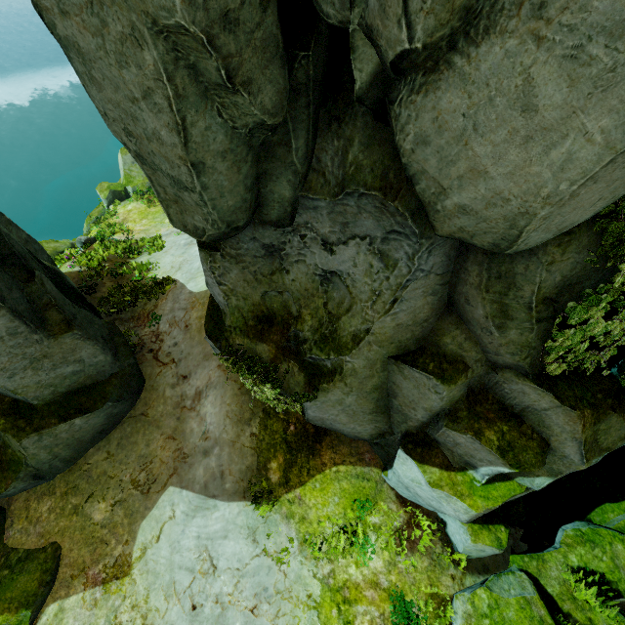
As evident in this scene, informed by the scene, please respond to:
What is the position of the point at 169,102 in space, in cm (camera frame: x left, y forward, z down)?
(130, 285, -192)

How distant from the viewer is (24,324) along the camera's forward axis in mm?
7512

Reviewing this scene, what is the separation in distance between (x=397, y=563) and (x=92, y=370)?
31.9ft

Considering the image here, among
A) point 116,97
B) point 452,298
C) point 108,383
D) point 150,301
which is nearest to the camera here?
point 116,97

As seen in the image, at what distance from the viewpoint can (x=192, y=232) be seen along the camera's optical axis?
4.80 m

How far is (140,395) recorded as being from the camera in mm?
10445

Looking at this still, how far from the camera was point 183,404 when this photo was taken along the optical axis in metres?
10.0

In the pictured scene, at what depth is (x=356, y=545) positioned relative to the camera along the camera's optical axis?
25.4 ft

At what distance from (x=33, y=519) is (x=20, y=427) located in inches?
111

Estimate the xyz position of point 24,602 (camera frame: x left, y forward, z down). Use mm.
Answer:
(7057, 7668, 7105)

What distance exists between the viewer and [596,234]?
13.8ft

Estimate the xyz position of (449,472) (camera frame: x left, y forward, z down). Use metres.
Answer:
(-2.74, 6.24, 3.19)

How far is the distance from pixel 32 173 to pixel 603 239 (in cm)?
6670

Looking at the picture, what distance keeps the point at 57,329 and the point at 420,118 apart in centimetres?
961

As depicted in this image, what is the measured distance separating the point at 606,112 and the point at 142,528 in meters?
12.0

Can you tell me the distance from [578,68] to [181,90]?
3119 mm

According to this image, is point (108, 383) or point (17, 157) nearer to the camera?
point (108, 383)

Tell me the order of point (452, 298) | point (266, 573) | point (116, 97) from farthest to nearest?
1. point (266, 573)
2. point (452, 298)
3. point (116, 97)

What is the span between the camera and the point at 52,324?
8.16m

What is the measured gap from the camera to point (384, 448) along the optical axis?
760 cm

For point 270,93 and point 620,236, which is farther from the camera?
point 620,236

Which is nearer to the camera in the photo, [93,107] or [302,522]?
[302,522]

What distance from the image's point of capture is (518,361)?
5.02 m
